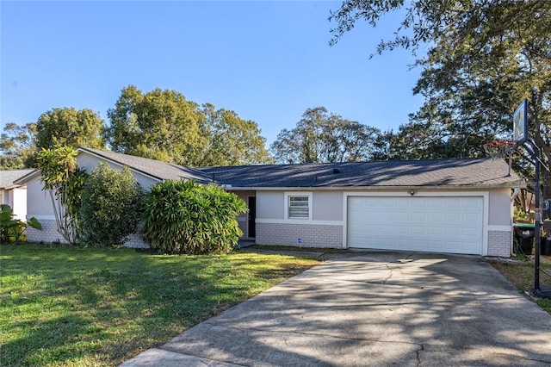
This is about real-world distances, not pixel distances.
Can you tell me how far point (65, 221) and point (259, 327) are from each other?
11.5 m

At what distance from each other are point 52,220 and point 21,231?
1.56m

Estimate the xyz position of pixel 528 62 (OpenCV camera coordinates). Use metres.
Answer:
(9.85, -4.71, 13.15)

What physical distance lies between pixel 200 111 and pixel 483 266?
30.5 metres

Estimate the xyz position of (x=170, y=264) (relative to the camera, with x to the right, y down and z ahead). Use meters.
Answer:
(-2.69, 2.10, 8.69)

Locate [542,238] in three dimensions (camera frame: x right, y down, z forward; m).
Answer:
(9.20, 1.88, 11.61)

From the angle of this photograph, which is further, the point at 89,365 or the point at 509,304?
the point at 509,304

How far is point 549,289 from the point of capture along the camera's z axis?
632 centimetres

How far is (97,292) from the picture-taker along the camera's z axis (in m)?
6.05

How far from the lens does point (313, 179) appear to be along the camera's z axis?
13.7 metres

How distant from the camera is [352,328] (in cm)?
457

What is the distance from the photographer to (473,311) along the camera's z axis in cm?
530

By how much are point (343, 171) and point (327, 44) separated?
8729 mm

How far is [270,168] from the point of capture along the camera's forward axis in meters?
17.0

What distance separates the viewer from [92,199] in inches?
448

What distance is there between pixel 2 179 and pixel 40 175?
1469 centimetres

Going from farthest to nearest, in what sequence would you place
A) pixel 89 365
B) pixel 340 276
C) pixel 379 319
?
pixel 340 276 > pixel 379 319 > pixel 89 365

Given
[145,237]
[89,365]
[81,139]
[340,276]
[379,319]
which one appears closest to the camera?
[89,365]

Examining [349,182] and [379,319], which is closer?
[379,319]

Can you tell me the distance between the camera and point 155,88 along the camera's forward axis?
30.4 metres

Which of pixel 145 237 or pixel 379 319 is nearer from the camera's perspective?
pixel 379 319

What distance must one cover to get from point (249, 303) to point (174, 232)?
18.5ft

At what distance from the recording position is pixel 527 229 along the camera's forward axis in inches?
435
